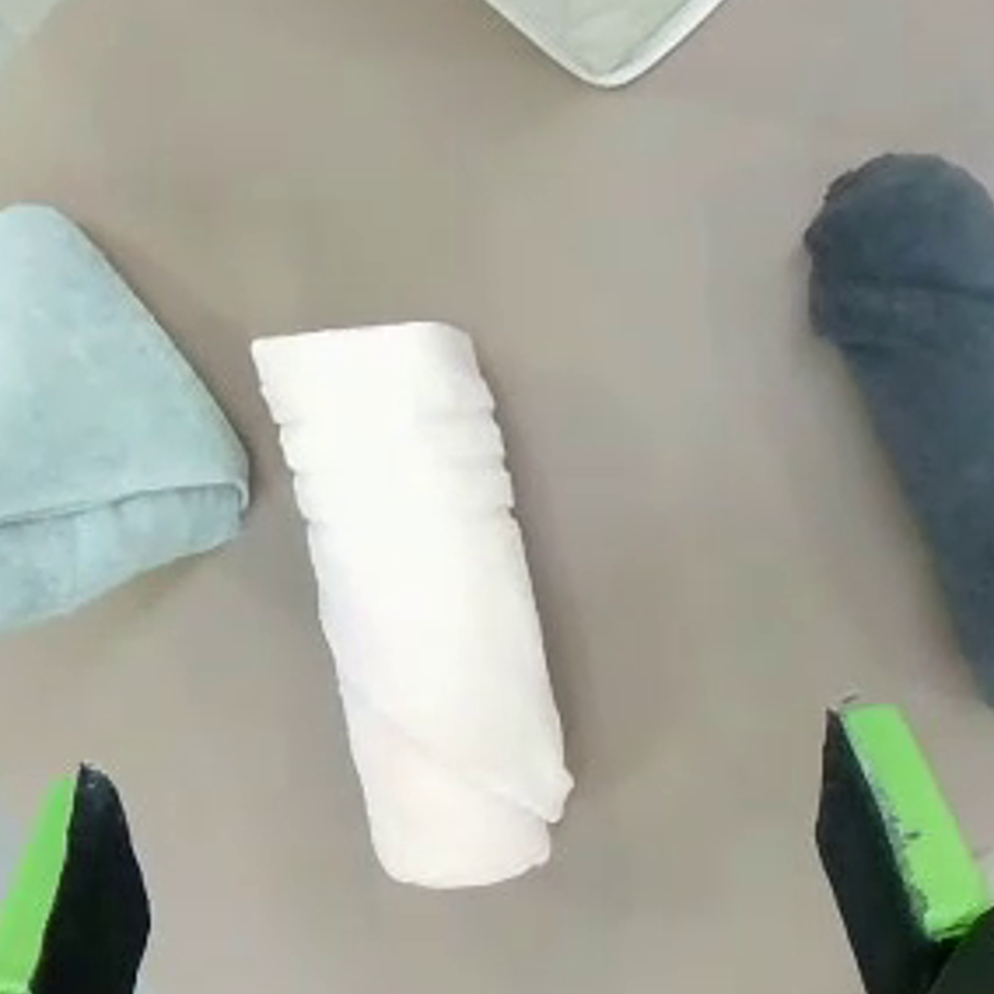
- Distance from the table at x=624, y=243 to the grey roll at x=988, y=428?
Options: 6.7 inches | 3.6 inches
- 6.7 inches
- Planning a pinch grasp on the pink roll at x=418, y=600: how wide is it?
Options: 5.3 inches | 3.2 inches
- 3.2 inches
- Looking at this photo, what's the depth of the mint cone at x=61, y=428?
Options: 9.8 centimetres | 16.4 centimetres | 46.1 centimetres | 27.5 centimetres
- 46.1 centimetres
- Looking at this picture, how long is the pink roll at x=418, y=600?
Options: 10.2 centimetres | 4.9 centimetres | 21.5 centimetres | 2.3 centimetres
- 21.5 centimetres
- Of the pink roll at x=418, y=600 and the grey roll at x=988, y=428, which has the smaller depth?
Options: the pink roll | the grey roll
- the grey roll
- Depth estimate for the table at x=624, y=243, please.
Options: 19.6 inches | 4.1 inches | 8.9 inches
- 19.6 inches
